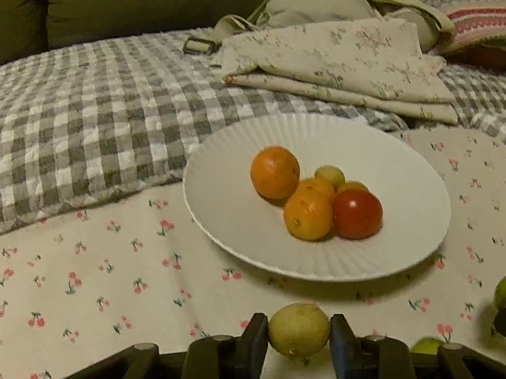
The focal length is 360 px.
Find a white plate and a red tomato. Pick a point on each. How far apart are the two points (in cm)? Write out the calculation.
White plate: at (222, 201), depth ≈ 26.3 cm
Red tomato: at (357, 212), depth ≈ 25.0 cm
Gap in the image plane ≈ 10.0 cm
Depth gap = 26.3 - 25.0 = 1.3 cm
Distance = sqrt(gap in the image plane^2 + depth gap^2) = sqrt(10.0^2 + 1.3^2) = 10.1 cm
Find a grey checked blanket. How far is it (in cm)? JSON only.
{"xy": [71, 128], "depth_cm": 27.2}
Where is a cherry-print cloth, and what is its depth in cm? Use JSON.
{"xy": [21, 310], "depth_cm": 19.9}
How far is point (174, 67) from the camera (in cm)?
39.4
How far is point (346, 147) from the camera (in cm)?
33.5
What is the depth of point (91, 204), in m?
0.279
